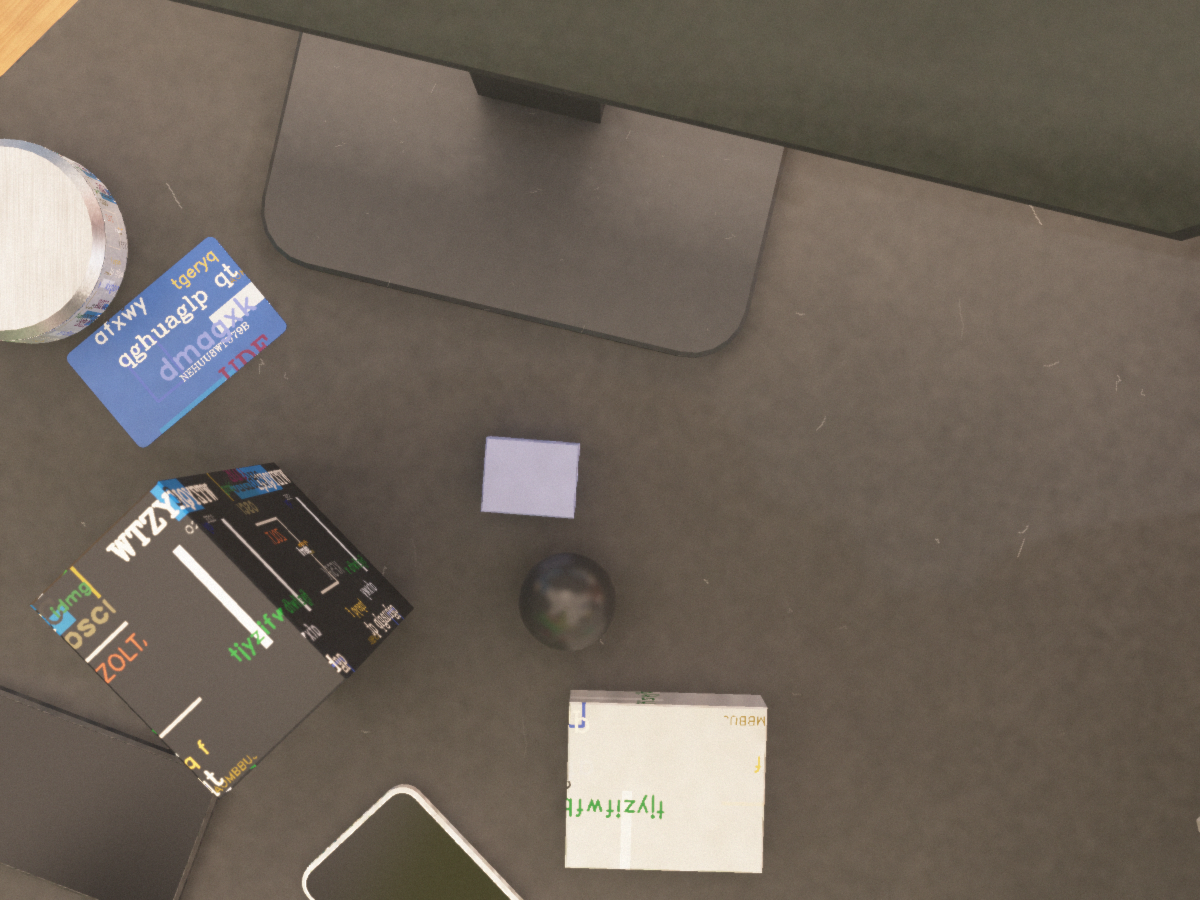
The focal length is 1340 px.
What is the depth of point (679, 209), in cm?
58.8
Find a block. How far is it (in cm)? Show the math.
Position in the image: (530, 477)
Edges: (484, 473), (576, 480)
Span in pixels = sqrt((576 - 484)**2 + (480 - 473)**2) = 92 px
True span ~ 4.0 cm
Depth = focal length * true span / span in pixels = 1340 * 4.0 / 92 = 58.3 cm
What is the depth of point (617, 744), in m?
0.578
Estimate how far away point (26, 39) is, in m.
1.458
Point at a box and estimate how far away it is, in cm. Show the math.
Position in the image: (223, 614)
Edges: (128, 509), (318, 706)
Span in pixels = sqrt((318 - 128)**2 + (706 - 509)**2) = 274 px
True span ~ 9.0 cm
Depth = focal length * true span / span in pixels = 1340 * 9.0 / 274 = 44.0 cm
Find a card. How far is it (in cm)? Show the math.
Position in the image: (176, 342)
Edges: (104, 403), (249, 281)
Span in pixels = sqrt((249 - 104)**2 + (403 - 281)**2) = 189 px
True span ~ 8.5 cm
Depth = focal length * true span / span in pixels = 1340 * 8.5 / 189 = 60.3 cm
